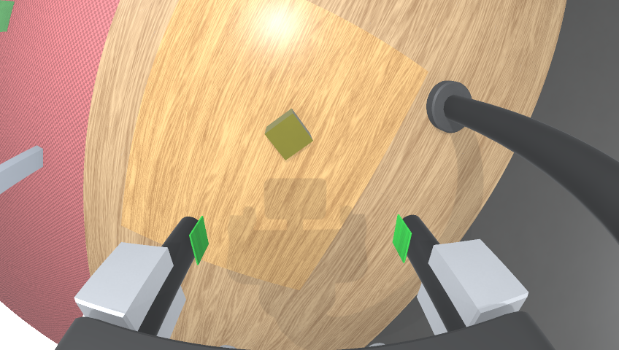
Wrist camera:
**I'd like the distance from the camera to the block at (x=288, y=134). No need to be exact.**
35 centimeters

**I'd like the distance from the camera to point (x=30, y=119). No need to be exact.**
99 centimeters

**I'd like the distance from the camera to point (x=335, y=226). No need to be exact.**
47 centimeters

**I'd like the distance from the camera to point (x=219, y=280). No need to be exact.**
50 centimeters

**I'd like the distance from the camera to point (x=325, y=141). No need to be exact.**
40 centimeters

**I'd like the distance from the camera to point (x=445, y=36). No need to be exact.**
35 centimeters

